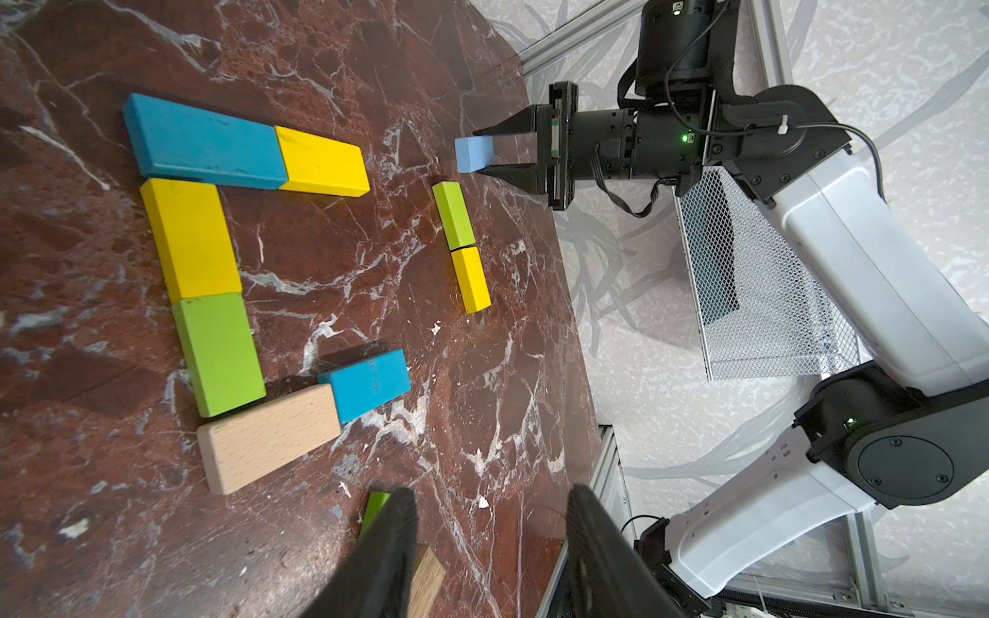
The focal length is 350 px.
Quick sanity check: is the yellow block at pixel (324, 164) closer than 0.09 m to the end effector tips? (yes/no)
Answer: no
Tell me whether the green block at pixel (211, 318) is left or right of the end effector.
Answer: left
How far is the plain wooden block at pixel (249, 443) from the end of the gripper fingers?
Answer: roughly 0.131 m
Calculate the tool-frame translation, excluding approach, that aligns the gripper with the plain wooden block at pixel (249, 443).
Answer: left 0.113 m / down 0.037 m
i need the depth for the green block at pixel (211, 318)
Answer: roughly 0.158 m
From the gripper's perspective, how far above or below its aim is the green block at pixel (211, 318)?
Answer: up 0.013 m
